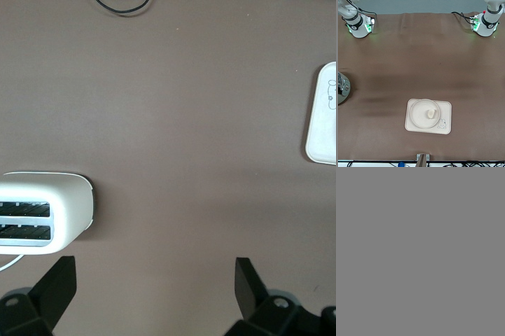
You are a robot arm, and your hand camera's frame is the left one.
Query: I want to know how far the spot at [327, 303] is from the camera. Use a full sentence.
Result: The camera is separated from the spot at [327, 303] by 64 cm.
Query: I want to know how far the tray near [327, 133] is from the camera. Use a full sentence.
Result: The camera is separated from the tray near [327, 133] by 60 cm.
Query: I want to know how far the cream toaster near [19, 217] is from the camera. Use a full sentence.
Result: The camera is separated from the cream toaster near [19, 217] by 50 cm.
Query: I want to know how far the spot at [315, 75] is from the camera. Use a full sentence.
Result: The camera is separated from the spot at [315, 75] by 59 cm.
